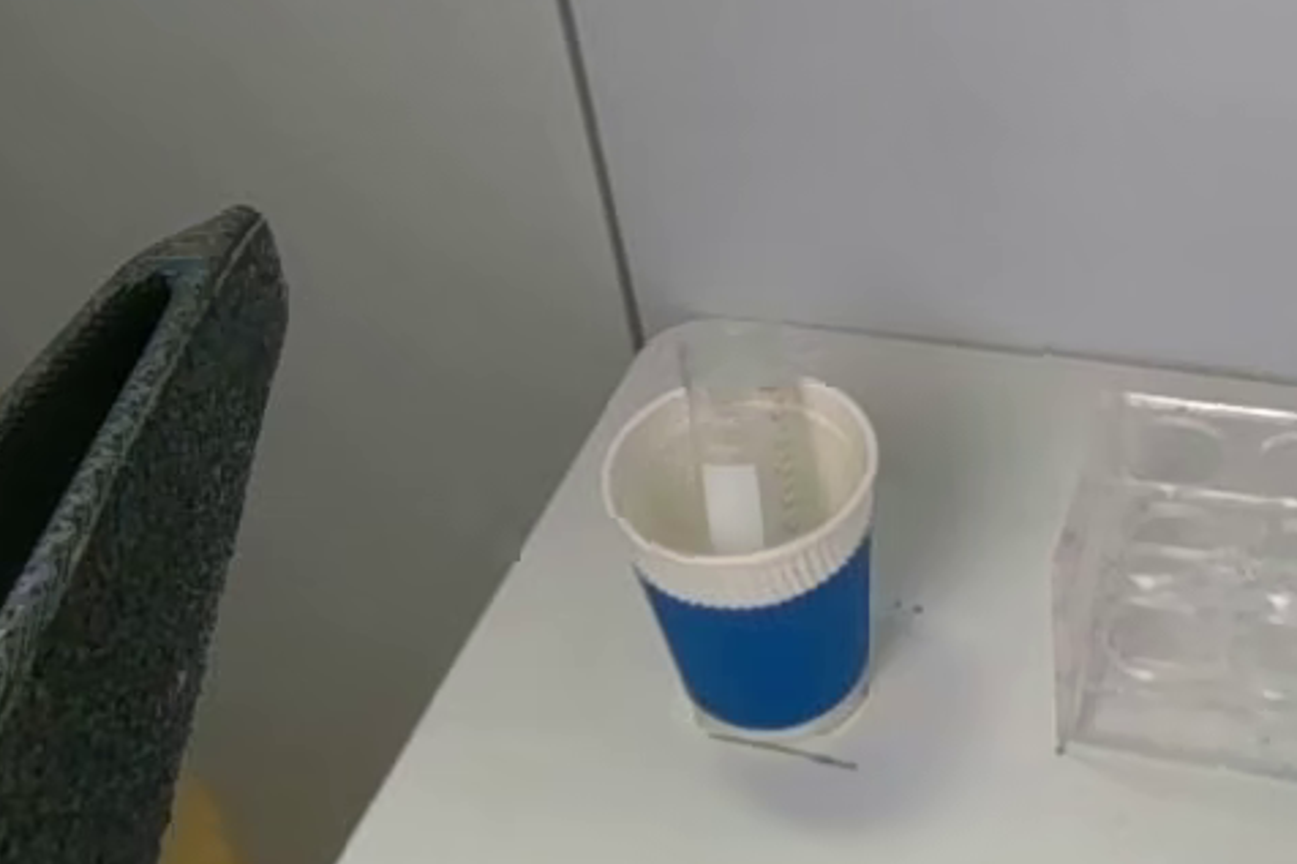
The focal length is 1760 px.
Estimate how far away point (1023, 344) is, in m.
0.677
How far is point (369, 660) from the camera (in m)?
1.025
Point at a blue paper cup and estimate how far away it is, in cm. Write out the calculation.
Pixel: (767, 611)
Edge pixels: (633, 556), (867, 556)
Apparent span = 867 - 633 = 234 px
Physical span: about 6.8 cm
Distance = focal length * physical span / apparent span = 1760 * 6.8 / 234 = 51.1 cm
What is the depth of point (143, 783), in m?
0.094
